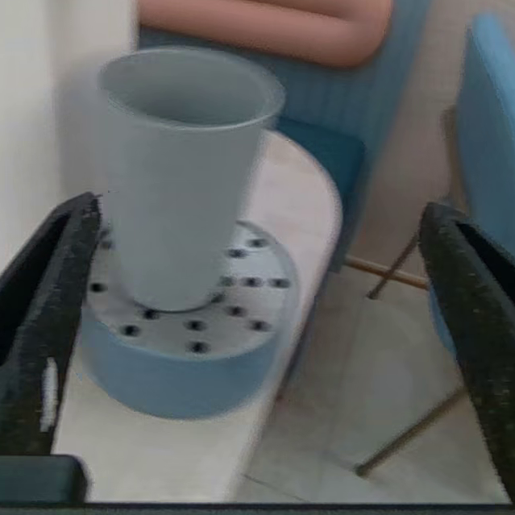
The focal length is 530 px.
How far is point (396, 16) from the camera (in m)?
1.032
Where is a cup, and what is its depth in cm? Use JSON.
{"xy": [187, 177], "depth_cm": 21.5}
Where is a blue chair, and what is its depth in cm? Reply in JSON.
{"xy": [510, 177], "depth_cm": 61.5}
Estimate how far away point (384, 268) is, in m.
1.442
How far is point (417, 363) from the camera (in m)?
1.249
